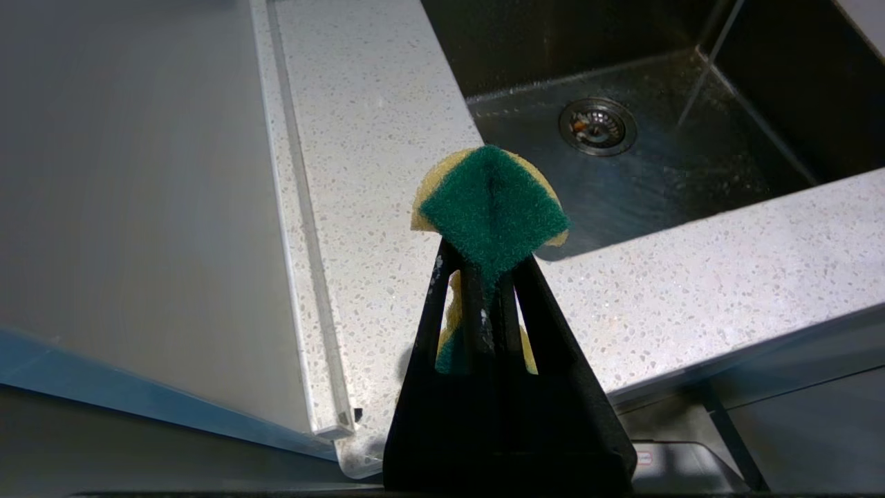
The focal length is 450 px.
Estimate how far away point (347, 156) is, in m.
0.392
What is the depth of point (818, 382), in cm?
73.5
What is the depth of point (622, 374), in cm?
29.3
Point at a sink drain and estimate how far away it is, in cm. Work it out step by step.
Location: (597, 125)
Opposite edges: (559, 127), (635, 127)
Apparent size = 635 − 559 = 76 px
Real size ≈ 11.7 cm
Distance = focal length × real size ÷ apparent size = 450 × 11.7 ÷ 76 = 69.3 cm
